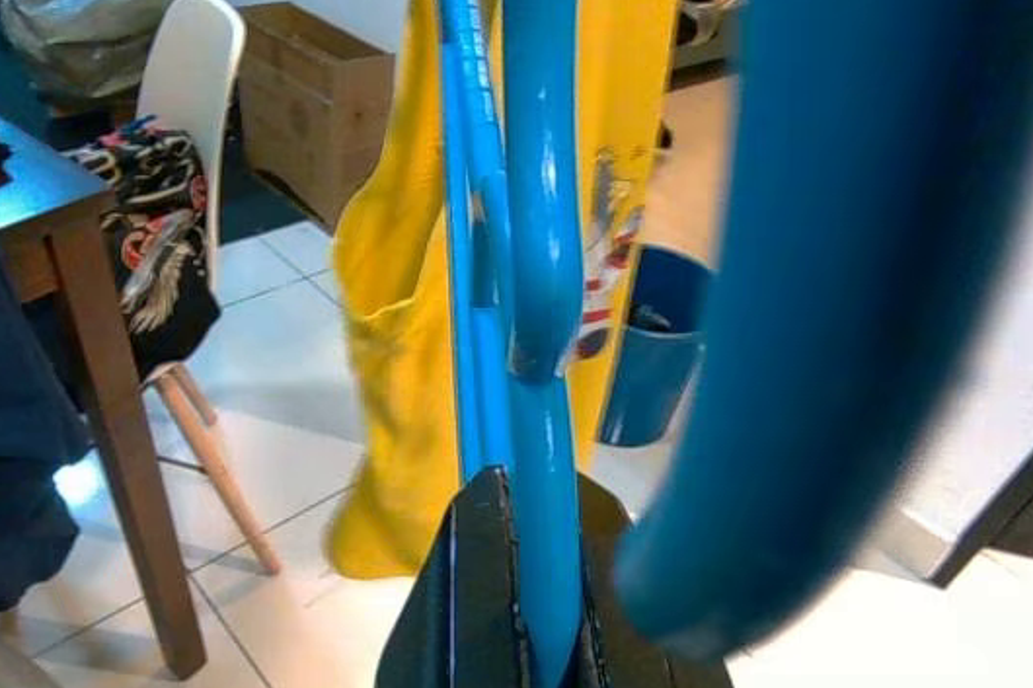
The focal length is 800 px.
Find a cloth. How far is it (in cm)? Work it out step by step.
Position in the image: (153, 168)
Edge pixels: (124, 126), (195, 347)
Span in the image = sqrt((195 - 124)^2 + (347 - 126)^2) = 232 px
Actual span: about 26.1 cm
Depth = focal length * actual span / span in the image = 800 * 26.1 / 232 = 90.0 cm
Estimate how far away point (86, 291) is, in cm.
63.0
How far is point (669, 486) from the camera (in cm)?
6.2
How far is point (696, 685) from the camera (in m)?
0.068
